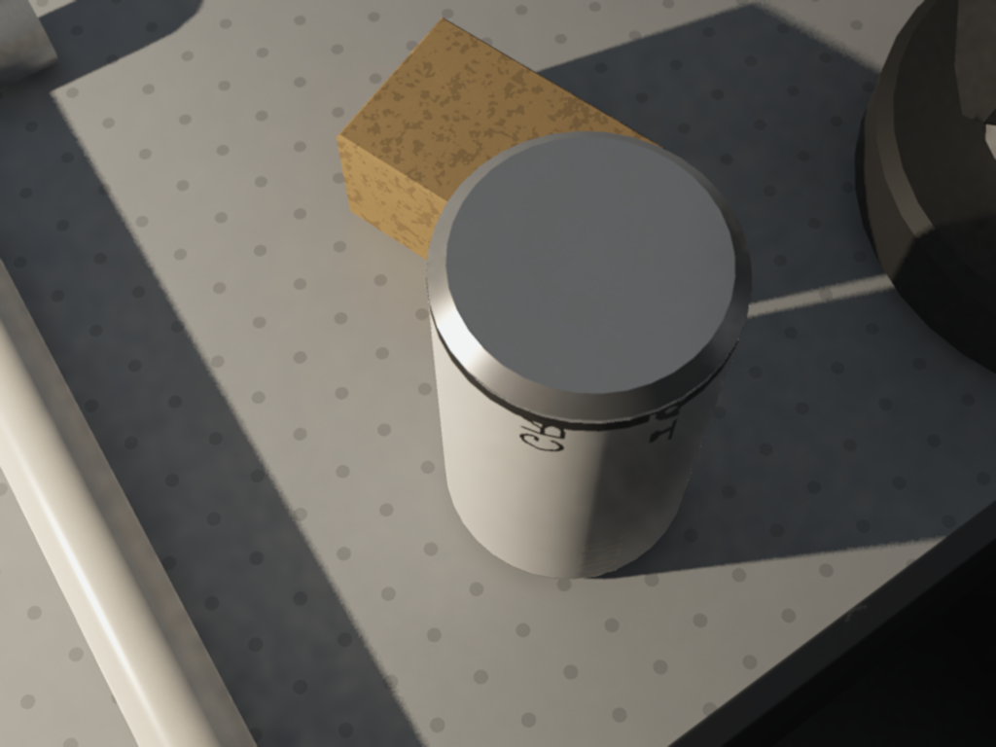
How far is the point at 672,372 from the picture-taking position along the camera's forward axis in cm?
28.3

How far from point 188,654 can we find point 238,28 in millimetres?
206

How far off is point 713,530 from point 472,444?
0.329 ft

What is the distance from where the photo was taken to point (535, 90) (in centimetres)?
40.4

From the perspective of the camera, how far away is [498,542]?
37.6cm

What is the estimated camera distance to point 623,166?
301mm

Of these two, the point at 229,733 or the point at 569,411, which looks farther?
the point at 229,733

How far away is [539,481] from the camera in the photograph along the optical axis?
0.320 m

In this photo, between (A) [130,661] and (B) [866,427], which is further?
(B) [866,427]

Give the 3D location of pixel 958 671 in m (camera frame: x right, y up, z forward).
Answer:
(0.119, -0.077, 0.379)

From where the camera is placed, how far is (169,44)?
46.1 cm

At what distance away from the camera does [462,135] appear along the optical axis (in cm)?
39.8

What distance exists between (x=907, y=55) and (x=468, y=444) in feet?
0.609

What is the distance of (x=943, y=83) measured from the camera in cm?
41.3

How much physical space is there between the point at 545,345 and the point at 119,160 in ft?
0.691

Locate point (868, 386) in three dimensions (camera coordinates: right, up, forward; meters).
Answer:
(0.105, -0.004, 0.414)

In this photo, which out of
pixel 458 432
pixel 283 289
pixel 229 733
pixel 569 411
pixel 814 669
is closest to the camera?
pixel 814 669
